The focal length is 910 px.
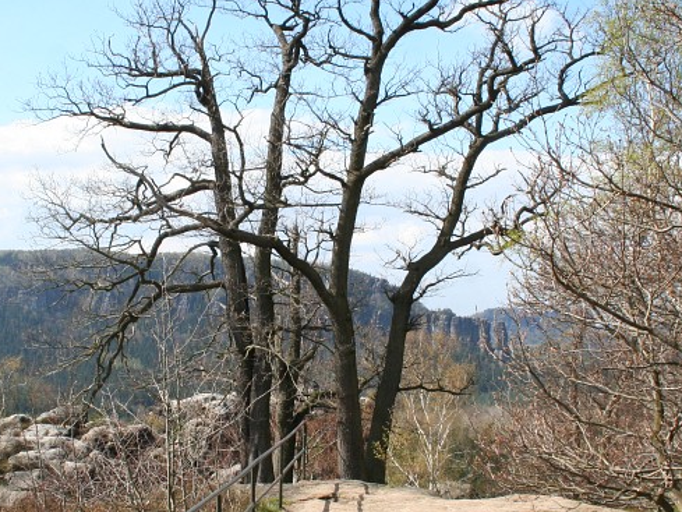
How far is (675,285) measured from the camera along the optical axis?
6.43 meters

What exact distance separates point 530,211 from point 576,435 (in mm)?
2143

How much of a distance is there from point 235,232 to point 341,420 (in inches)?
196

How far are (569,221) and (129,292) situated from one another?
16.2 m

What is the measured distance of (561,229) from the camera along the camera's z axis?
672 cm

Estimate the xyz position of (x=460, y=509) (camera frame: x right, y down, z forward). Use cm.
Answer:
(199, 422, 1503)

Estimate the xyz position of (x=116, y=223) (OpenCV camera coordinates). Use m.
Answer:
(-4.55, -0.65, 18.18)

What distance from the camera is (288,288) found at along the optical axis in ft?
69.7

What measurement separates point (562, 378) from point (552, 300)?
1.89 metres

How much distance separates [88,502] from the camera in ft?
41.3

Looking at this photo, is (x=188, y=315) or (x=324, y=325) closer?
(x=188, y=315)

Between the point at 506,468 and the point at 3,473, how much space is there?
43.0 feet

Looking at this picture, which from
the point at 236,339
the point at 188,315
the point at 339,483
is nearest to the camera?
the point at 188,315

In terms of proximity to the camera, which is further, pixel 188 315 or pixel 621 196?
pixel 188 315

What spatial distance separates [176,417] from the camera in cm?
910

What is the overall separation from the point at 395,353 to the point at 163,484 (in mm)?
9920

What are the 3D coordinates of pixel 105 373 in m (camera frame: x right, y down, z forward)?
(-5.13, 2.55, 19.40)

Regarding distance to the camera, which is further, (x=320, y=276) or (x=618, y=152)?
(x=320, y=276)

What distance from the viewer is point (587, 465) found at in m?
7.16

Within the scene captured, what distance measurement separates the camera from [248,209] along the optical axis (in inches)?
696

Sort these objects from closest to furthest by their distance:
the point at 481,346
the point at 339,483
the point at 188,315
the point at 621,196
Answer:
the point at 621,196 → the point at 481,346 → the point at 188,315 → the point at 339,483

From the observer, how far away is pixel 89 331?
1996 cm

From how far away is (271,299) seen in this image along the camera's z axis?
2098 cm
